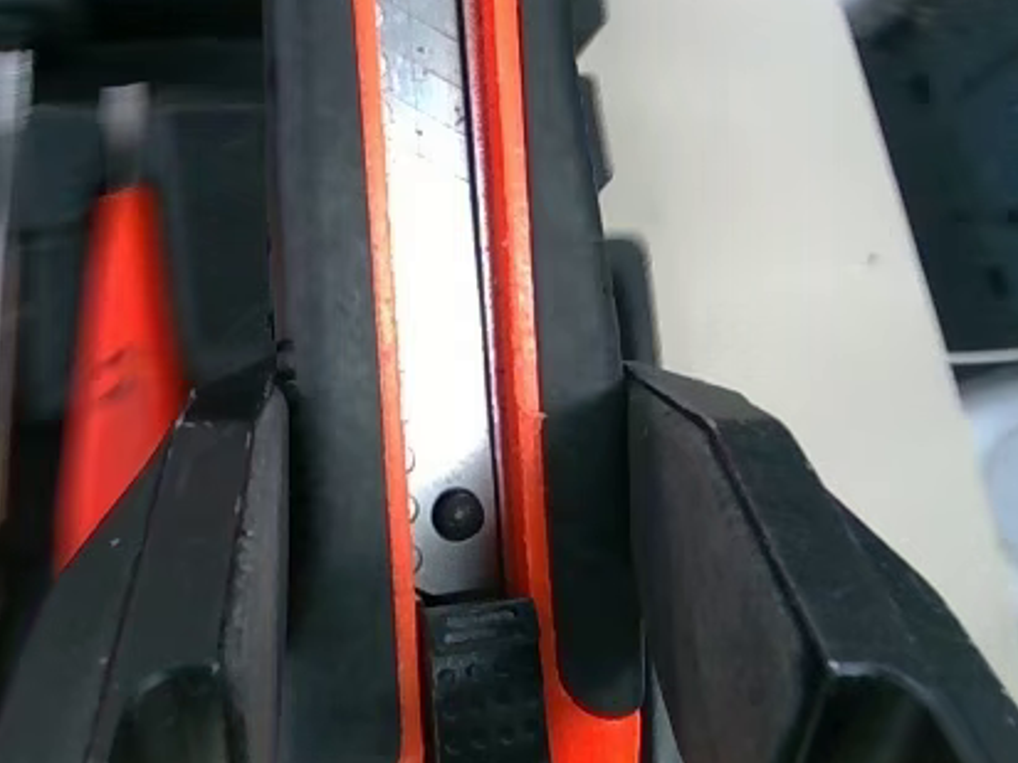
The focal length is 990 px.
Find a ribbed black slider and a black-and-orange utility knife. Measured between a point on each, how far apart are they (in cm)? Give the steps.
Ribbed black slider: at (485, 734), depth ≈ 9.4 cm
Black-and-orange utility knife: at (441, 243), depth ≈ 11.0 cm
Gap in the image plane ≈ 4.9 cm
Depth gap = 11.0 - 9.4 = 1.6 cm
Distance = √(gap in the image plane² + depth gap²) = √(4.9² + 1.6²) = 5.2 cm
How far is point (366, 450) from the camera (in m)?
0.10
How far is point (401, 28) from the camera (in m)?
0.12
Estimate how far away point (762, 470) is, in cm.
7.4
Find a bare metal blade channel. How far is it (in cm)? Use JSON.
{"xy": [416, 117], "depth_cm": 11.4}
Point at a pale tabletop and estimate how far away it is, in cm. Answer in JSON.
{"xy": [747, 166], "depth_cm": 18.9}
